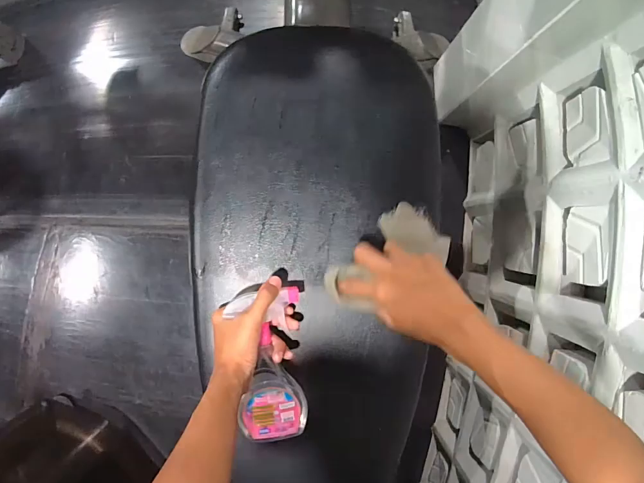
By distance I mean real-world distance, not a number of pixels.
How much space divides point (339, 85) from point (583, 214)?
0.400 metres

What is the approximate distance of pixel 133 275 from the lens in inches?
38.04

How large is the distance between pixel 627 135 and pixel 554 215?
0.220 metres

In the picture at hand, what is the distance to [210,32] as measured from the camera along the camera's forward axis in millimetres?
926

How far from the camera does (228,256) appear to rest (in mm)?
461

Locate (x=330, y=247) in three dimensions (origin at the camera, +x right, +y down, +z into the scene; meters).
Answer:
(0.010, 0.006, 0.461)

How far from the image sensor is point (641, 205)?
14.81 inches

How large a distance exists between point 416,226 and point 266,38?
0.299 metres

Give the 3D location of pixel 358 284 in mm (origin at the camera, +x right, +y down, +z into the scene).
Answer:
(38, 45, 413)

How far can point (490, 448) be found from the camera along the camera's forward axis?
27.25 inches

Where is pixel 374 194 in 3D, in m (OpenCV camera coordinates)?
(0.061, -0.055, 0.458)

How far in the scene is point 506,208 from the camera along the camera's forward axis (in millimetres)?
766

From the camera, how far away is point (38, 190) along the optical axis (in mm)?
952

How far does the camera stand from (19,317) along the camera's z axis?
94.6 cm

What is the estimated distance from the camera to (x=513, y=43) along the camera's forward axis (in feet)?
1.793

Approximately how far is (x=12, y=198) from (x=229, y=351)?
1.050 meters
